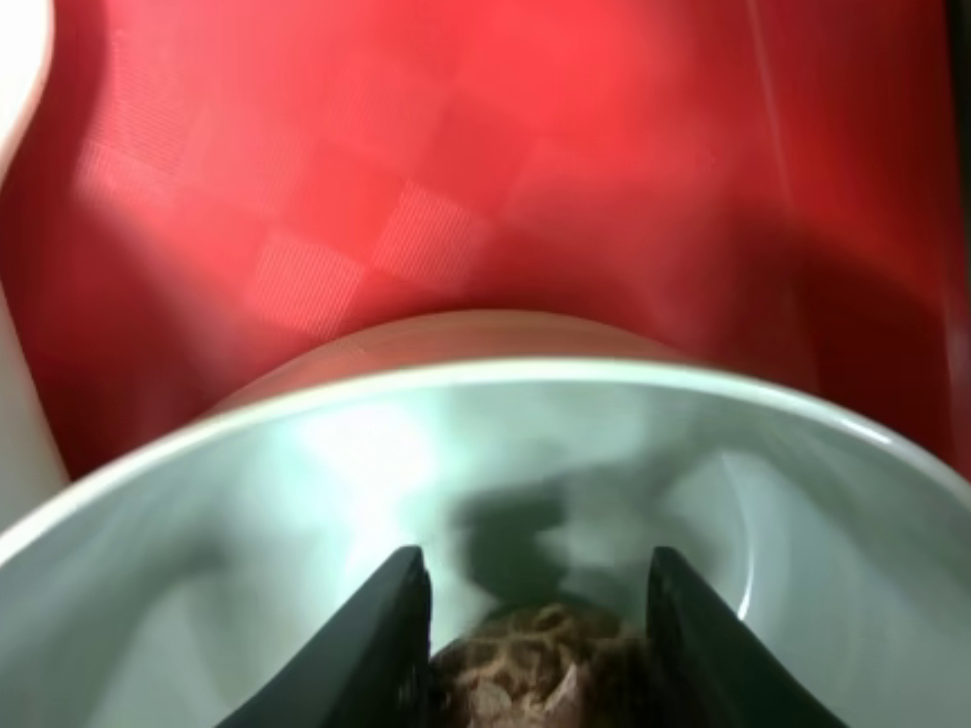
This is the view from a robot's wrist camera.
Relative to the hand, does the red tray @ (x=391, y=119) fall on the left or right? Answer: Left
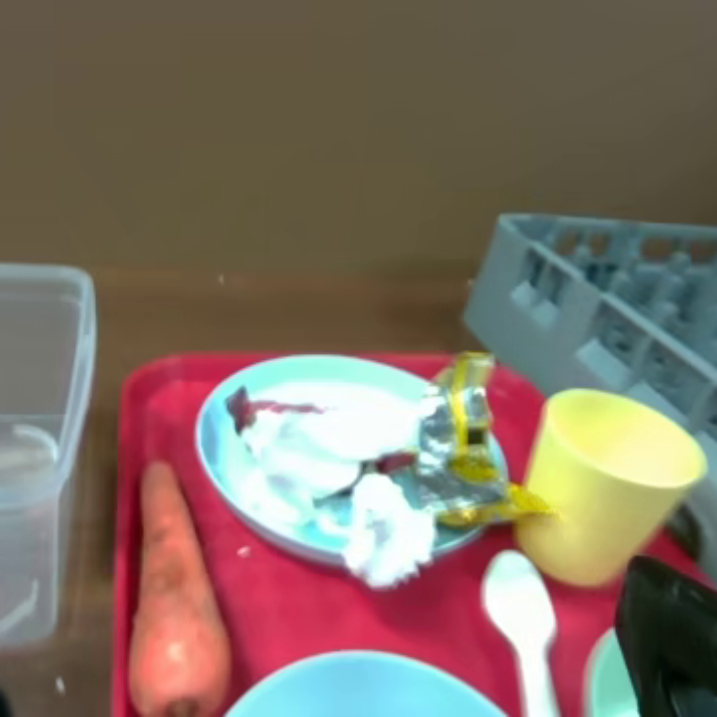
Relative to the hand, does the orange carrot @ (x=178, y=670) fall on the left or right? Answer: Left
